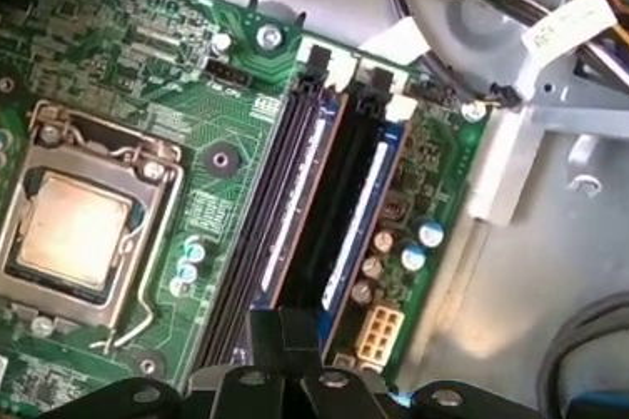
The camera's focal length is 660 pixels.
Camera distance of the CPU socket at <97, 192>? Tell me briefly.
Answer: 21.6 cm from the camera.
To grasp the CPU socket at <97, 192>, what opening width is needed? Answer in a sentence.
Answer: I'd estimate 5.1 cm.
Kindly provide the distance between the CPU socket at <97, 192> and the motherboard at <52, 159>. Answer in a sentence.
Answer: I get 1.8 cm.
